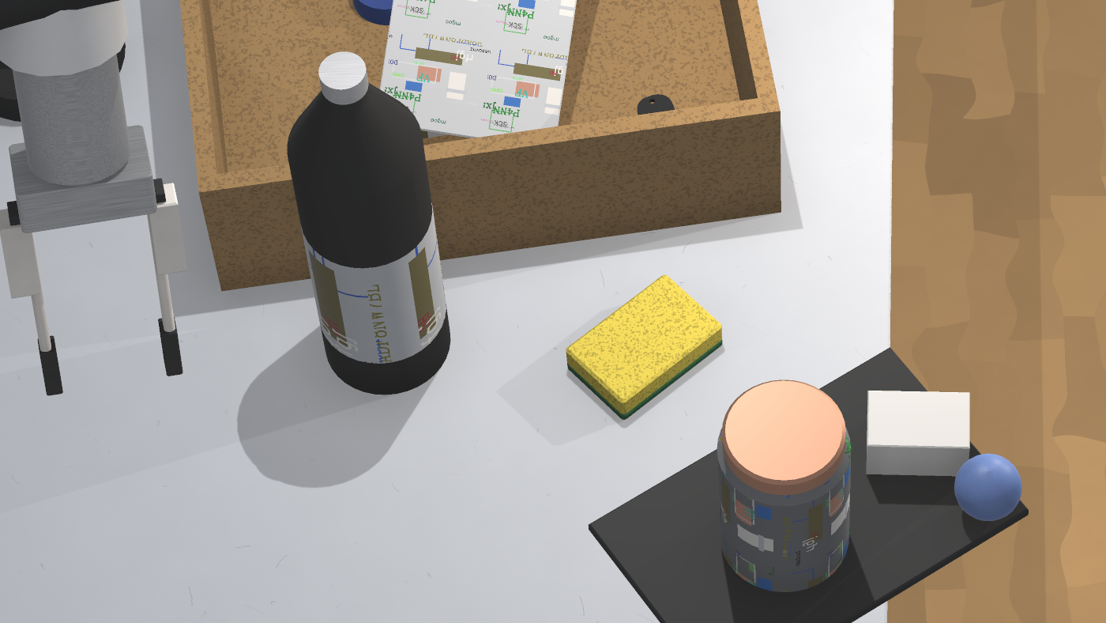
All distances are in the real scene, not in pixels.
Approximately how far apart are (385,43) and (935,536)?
2.359 ft

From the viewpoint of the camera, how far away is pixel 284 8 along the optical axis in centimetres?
278.2

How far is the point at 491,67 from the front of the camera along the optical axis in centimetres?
263.8

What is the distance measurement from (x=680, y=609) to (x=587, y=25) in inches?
26.54

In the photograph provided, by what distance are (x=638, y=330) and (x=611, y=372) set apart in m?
0.039

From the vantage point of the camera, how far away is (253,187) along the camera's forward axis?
8.369ft

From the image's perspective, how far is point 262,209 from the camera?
2.573m

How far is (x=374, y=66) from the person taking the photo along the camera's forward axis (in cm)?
274.7

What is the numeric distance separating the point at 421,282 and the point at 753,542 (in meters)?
0.425

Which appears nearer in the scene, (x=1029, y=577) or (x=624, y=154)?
(x=624, y=154)

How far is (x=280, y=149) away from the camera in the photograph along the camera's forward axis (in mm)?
2709

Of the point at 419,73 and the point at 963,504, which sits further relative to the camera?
the point at 419,73

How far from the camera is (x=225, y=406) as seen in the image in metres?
2.593

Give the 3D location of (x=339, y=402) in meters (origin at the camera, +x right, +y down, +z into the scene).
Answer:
(-0.148, 0.063, 2.590)

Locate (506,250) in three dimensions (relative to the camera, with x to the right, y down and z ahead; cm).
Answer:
(-3.3, -4.3, 265.2)

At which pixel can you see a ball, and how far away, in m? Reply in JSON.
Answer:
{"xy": [987, 487], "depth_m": 2.197}

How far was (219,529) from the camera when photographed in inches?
99.94

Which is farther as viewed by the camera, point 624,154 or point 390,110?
point 624,154

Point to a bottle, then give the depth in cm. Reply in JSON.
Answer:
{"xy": [369, 232], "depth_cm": 242.9}
